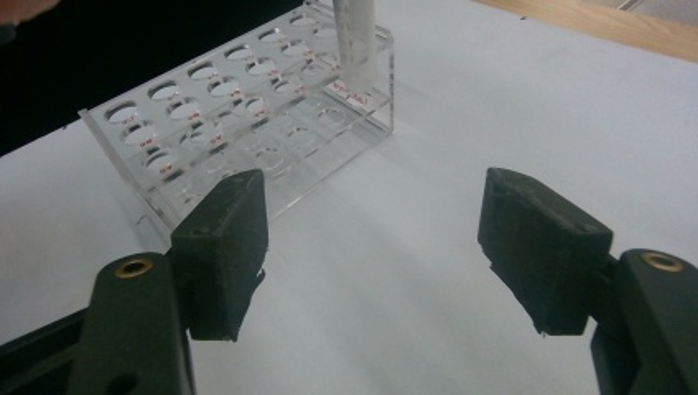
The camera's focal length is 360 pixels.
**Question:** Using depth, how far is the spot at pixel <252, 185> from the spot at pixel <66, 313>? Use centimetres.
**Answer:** 17.6 cm

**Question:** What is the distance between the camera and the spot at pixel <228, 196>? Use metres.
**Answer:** 0.087 m

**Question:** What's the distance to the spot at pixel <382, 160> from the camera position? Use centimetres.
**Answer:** 23.9 cm

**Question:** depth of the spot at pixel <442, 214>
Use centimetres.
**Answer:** 20.7 cm

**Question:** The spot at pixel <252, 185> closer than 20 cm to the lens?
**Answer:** Yep

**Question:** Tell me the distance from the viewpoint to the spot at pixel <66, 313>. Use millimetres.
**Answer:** 194 mm

